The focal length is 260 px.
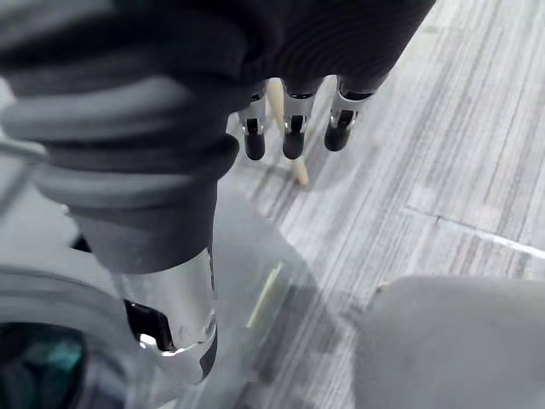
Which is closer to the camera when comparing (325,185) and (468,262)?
(468,262)

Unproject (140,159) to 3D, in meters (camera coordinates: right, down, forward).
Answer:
(-0.023, -0.010, 0.048)

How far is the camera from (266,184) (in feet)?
2.134

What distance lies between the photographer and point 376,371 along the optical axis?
104mm

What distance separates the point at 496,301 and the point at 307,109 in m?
0.125

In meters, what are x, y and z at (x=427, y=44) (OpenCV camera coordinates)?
(0.407, -0.424, 0.639)

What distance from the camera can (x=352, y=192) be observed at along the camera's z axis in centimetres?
56.3

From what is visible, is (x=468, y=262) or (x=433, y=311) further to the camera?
(x=468, y=262)

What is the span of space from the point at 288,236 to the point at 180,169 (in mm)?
535

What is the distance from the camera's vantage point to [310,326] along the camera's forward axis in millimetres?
495

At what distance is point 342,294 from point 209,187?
0.494 meters

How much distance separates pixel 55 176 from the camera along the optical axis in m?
0.050

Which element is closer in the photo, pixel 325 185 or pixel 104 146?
pixel 104 146

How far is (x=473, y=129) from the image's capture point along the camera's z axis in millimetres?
528

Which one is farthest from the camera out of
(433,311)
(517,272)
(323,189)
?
(323,189)

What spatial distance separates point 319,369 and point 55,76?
53.8 centimetres

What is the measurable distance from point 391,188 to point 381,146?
0.354 feet

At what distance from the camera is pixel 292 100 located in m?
0.134

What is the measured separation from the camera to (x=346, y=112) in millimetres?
142

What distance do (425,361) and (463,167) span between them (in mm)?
550

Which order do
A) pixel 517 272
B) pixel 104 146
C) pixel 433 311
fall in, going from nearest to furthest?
pixel 104 146
pixel 433 311
pixel 517 272

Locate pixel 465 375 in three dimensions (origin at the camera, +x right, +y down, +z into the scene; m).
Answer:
(0.097, 0.078, 0.122)

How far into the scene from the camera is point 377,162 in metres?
0.571
